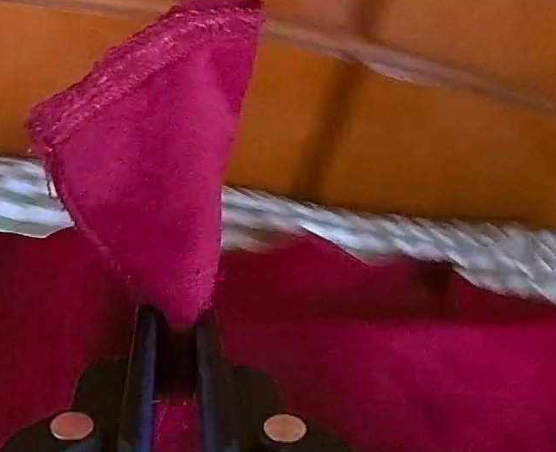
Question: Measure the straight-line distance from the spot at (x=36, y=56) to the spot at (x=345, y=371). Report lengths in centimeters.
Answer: 33.3cm

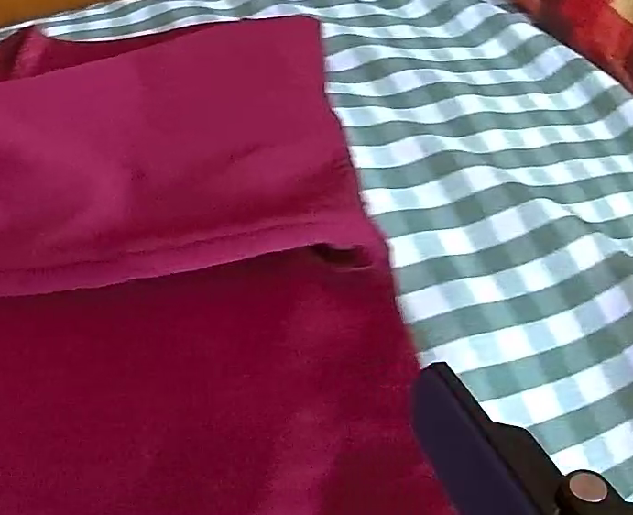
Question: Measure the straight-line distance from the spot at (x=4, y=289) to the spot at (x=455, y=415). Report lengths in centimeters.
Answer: 17.5cm

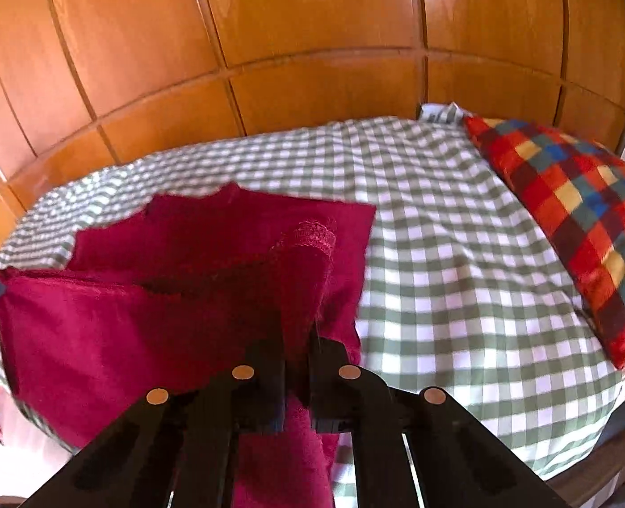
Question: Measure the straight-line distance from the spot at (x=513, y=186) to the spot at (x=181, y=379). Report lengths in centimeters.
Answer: 41.8cm

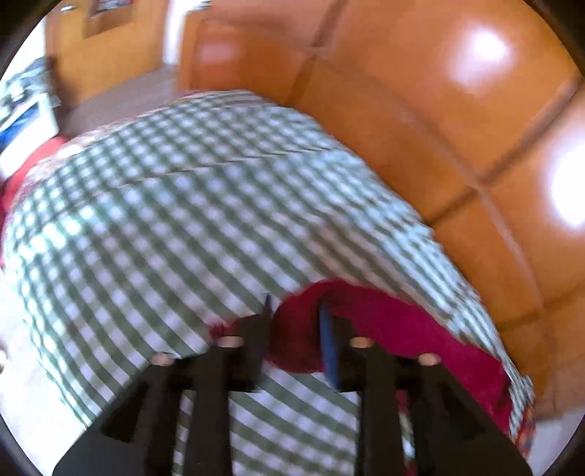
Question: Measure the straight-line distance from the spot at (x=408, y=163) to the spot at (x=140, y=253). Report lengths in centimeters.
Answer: 44.1cm

